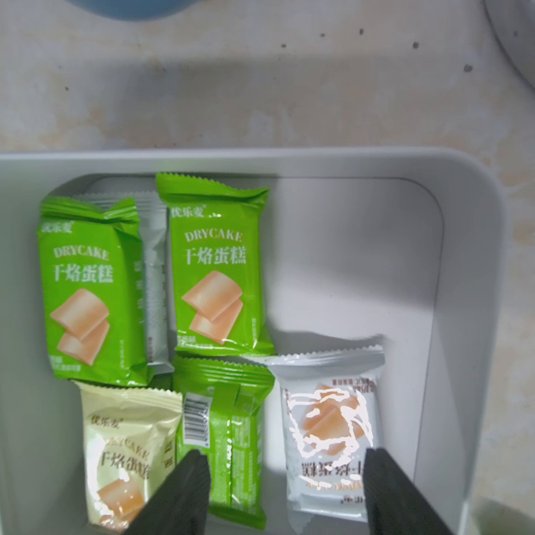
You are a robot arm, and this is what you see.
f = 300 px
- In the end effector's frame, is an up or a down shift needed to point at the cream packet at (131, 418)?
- In the gripper's own frame, the vertical direction toward the cream packet at (131, 418) is down.
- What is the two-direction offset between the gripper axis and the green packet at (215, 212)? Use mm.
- Jog 32 millimetres left and 54 millimetres up.
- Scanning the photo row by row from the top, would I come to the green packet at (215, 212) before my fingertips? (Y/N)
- Y.
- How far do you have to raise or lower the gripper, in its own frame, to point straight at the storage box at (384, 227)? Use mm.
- The TCP, moving up or down in the gripper's own frame to center on the storage box at (384, 227), needs to go 45 millimetres up.
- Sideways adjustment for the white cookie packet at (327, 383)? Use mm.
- 18 millimetres right to line up with the white cookie packet at (327, 383).
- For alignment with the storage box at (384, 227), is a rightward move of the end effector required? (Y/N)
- Y
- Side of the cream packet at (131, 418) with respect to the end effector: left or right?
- Left, that's it.
